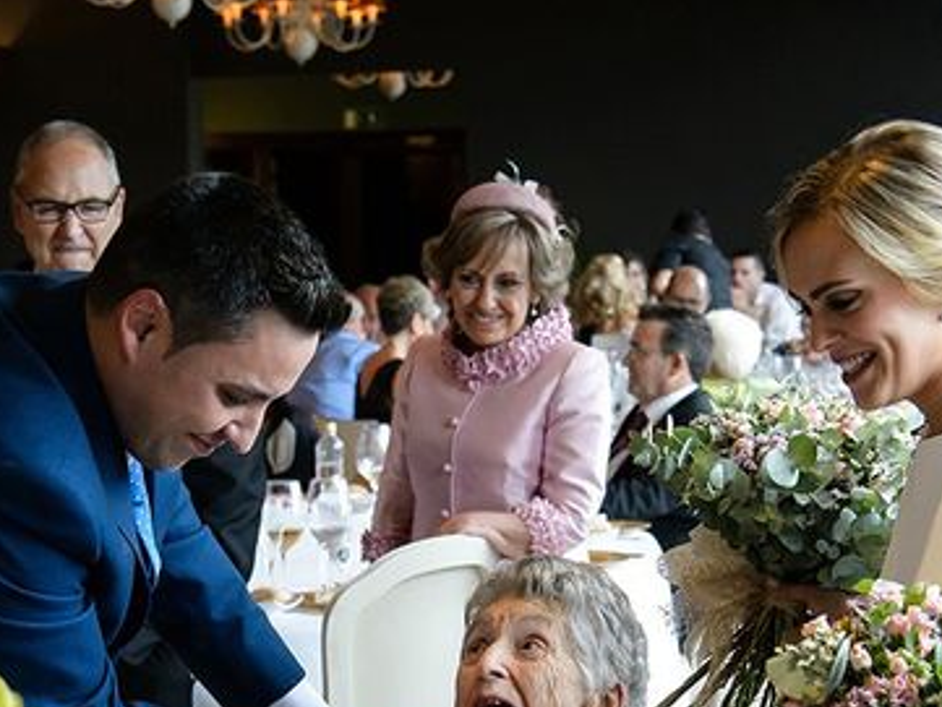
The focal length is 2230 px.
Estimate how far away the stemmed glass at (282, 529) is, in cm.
627.3
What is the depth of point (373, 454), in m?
7.00
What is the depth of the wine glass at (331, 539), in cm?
537.5
